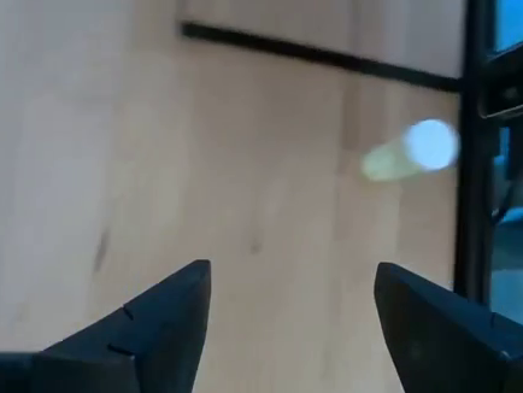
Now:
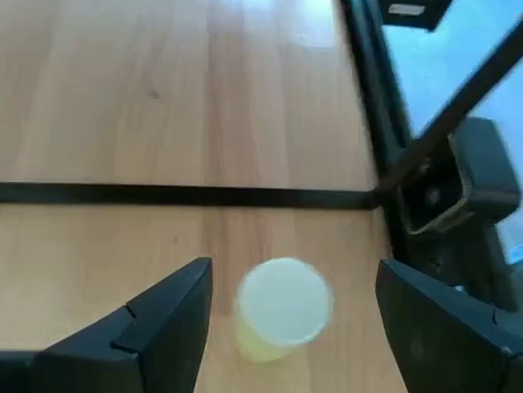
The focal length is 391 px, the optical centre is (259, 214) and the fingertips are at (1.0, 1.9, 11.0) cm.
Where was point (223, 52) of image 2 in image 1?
out of view
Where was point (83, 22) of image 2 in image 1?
out of view
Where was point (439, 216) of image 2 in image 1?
[508, 109]
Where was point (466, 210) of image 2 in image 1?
out of view
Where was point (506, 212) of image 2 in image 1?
out of view
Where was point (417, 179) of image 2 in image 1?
[500, 76]
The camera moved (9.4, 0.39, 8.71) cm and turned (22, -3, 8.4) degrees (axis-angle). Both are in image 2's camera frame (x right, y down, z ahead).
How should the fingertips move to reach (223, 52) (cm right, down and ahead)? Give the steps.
Match in image 1: out of view, so can't triangulate
Depth ≈ 25.4 cm
Right of the camera = (x - centre x) * depth / focal length = (223 - 259) * 25.4 / 391 = -2.3 cm
Down from the camera = (y - centre y) * depth / focal length = (52 - 214) * 25.4 / 391 = -10.5 cm
From the fingertips = (right, down, depth) - fingertips = (-2.3, -10.5, 25.4) - (1.0, 1.9, 11.0) = (-3.3, -12.4, 14.4) cm
Between the fingers? no
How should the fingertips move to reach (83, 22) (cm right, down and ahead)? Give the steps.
Match in image 1: out of view, so can't triangulate
Depth ≈ 25.1 cm
Right of the camera ≈ -11.4 cm
Down from the camera ≈ -12.5 cm
From the fingertips = (right, down, depth) - fingertips = (-11.4, -12.5, 25.1) - (1.0, 1.9, 11.0) = (-12.4, -14.4, 14.1) cm
Between the fingers? no
